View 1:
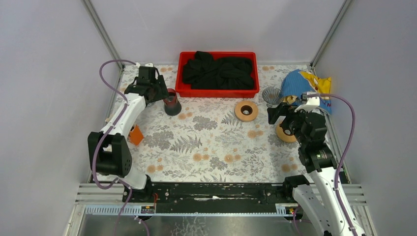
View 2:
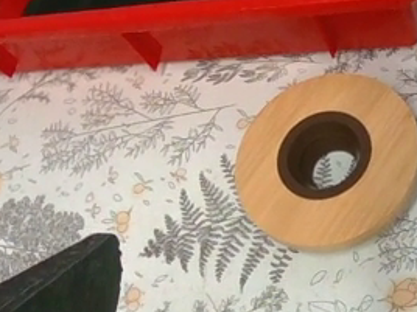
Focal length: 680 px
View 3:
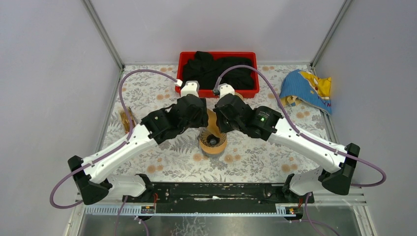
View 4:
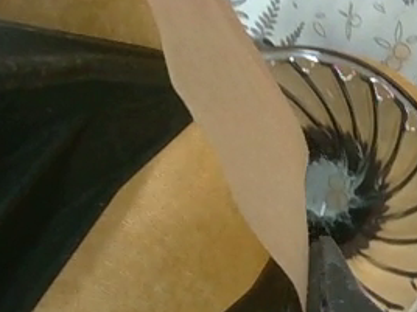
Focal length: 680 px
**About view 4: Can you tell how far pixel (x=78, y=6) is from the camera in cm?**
11.3 cm

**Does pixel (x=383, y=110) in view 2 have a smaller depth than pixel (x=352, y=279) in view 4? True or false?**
false

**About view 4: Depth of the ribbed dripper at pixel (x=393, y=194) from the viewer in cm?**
24.8 cm

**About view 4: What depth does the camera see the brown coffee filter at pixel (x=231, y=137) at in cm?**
10.7 cm

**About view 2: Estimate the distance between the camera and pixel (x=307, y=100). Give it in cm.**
43.7 cm

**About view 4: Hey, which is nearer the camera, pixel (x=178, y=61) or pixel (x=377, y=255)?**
pixel (x=178, y=61)

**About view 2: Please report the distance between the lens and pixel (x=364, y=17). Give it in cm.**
42.3 cm

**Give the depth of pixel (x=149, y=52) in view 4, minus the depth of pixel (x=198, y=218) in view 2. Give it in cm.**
-34.7 cm

